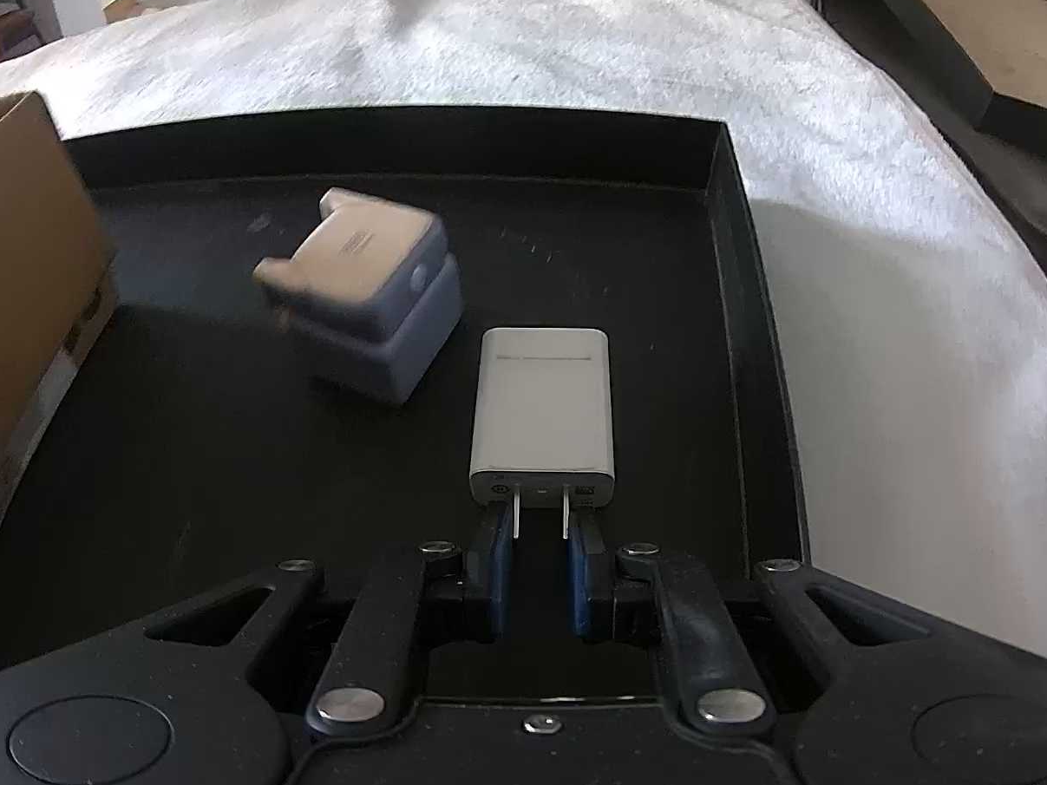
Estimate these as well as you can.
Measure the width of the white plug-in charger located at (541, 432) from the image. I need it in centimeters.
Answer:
Best guess: 2.7 cm.
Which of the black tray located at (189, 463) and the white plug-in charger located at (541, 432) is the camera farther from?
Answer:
The black tray sits farther back.
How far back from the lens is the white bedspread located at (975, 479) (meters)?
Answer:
Approximately 0.150 m.
